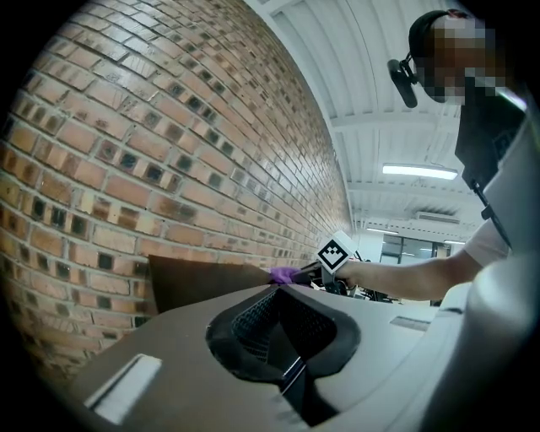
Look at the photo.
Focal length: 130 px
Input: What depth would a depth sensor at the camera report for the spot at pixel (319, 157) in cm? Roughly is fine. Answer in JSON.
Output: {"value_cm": 104}
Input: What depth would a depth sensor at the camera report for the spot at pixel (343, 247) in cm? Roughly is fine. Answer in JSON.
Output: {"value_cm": 26}
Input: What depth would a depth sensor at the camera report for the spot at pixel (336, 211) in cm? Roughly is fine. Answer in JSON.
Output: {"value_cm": 176}
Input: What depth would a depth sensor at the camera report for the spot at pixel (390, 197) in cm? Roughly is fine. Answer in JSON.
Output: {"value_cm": 265}
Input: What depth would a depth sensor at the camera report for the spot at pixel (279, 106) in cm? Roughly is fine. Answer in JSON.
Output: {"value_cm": 56}
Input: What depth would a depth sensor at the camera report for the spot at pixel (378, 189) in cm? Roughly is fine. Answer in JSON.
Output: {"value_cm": 241}
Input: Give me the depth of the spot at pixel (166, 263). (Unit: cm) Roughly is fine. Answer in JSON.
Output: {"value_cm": 24}
